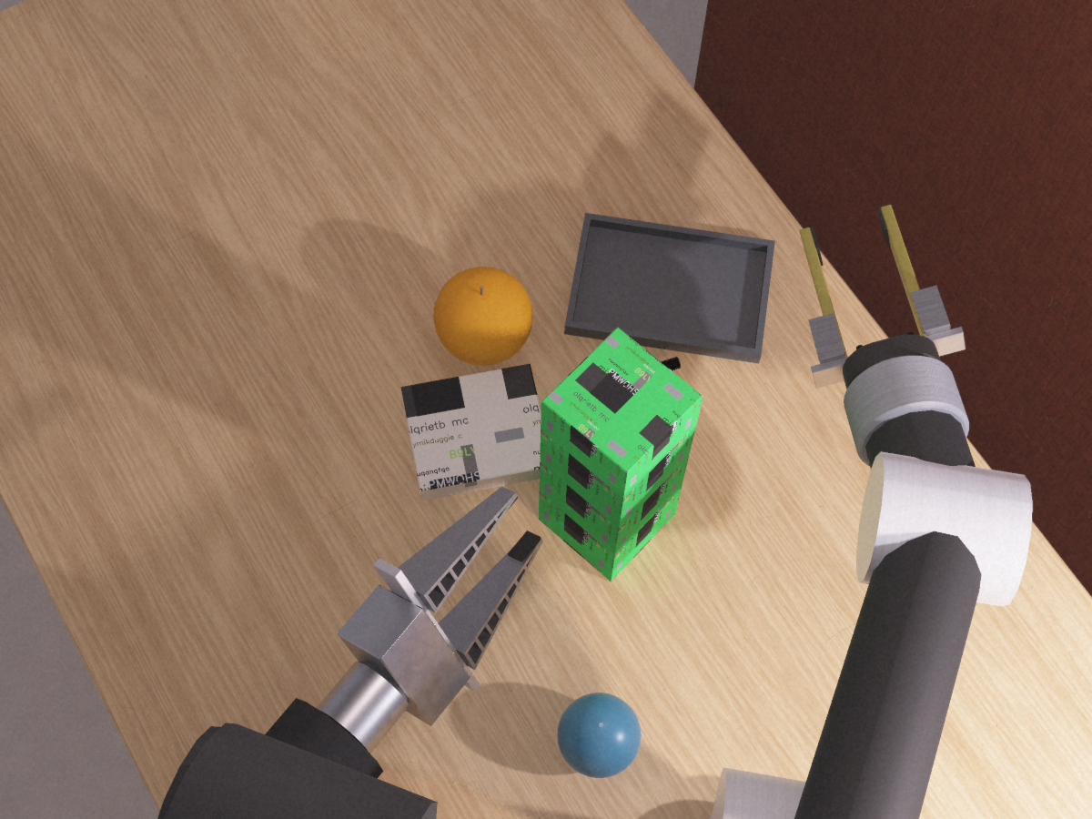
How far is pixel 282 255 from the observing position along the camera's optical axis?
1.278m

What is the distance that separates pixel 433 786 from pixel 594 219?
45.8cm

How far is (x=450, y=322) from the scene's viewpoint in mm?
1190

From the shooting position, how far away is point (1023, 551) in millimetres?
970

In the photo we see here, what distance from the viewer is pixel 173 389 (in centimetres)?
122.8

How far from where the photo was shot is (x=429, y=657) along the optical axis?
99.8 cm

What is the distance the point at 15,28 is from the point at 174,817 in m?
0.894

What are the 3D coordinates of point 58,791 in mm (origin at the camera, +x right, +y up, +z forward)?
(-601, -471, 1997)

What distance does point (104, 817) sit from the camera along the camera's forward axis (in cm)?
198.4

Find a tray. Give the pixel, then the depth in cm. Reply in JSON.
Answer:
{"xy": [671, 288], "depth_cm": 126.6}

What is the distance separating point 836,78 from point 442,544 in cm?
100.9

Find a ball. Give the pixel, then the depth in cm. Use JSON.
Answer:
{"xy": [599, 735], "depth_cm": 106.4}

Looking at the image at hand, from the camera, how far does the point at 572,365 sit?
1240mm

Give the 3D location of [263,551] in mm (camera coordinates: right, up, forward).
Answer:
(-205, -103, 1174)

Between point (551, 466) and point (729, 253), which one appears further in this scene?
point (729, 253)

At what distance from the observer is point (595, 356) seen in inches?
39.96

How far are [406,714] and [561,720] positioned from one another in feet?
0.372

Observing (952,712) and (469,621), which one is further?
(952,712)

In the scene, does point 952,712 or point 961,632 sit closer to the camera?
point 961,632
